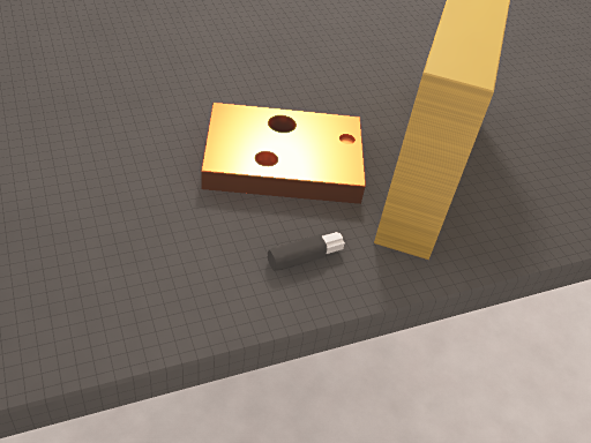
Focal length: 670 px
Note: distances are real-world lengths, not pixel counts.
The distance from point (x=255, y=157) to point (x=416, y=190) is 5.5 inches.
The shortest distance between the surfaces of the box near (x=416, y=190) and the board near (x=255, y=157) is 0.7 inches.
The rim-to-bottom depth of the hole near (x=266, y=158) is 0.4 inches.
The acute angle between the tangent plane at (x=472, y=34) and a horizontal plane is 0 deg.
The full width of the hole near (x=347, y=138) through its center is 0.5 inches.
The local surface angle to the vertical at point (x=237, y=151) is 90 deg.
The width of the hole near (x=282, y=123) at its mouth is 1.0 inches.
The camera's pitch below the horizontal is 46 deg.
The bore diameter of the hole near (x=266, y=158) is 0.8 inches.
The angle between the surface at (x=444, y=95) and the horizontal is 90 deg.
